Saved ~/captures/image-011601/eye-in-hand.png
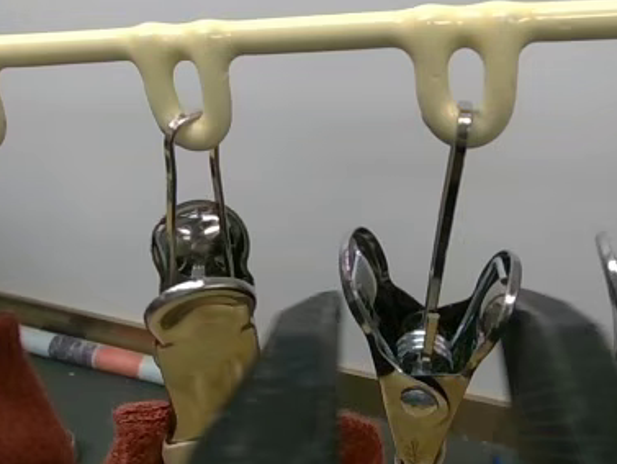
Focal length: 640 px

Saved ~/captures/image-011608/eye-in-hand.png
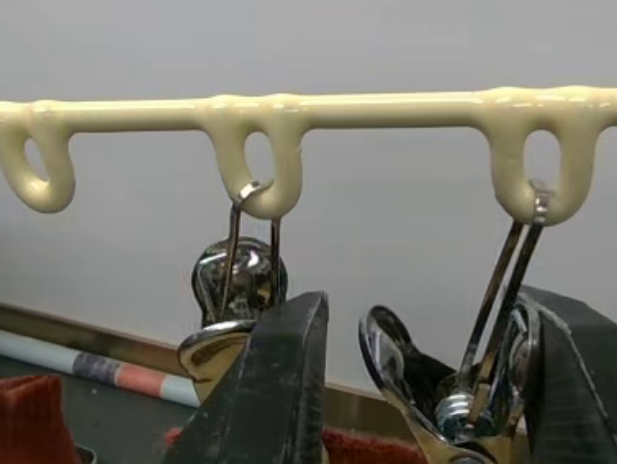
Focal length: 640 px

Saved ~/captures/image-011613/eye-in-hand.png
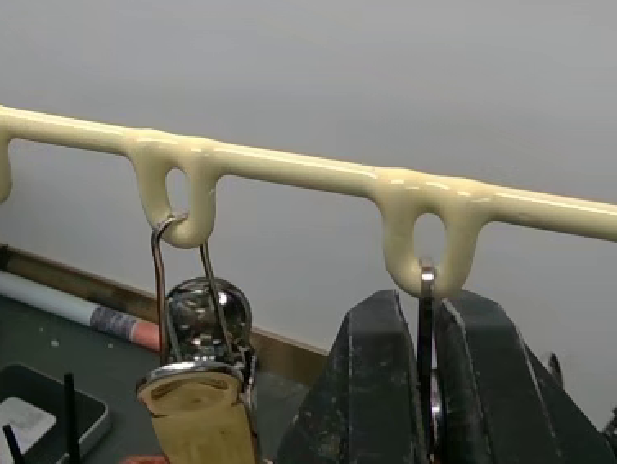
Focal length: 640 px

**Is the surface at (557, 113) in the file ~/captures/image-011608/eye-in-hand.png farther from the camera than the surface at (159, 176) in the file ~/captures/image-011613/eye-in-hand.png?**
No

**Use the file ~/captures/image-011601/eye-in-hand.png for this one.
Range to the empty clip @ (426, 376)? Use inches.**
4.4 inches

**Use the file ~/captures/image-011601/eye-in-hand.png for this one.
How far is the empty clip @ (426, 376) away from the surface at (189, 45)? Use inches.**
2.7 inches

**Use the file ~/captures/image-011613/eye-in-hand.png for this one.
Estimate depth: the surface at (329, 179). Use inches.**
4.1 inches

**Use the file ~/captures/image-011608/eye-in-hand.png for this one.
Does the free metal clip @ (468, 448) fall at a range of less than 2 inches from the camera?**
No

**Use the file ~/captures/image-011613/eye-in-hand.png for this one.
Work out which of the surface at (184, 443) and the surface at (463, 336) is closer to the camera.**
The surface at (463, 336)

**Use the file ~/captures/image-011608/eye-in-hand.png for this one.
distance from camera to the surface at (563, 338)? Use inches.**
3.1 inches

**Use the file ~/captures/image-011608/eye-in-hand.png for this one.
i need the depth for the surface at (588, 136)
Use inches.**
3.1 inches

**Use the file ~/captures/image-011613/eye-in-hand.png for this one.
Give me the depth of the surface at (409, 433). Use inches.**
2.6 inches

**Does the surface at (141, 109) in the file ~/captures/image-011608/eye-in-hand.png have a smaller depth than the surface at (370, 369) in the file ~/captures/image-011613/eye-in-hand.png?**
No

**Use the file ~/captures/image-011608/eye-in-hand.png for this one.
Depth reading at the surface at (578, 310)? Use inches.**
3.3 inches

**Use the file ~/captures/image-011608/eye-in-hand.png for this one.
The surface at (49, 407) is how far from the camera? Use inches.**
7.8 inches

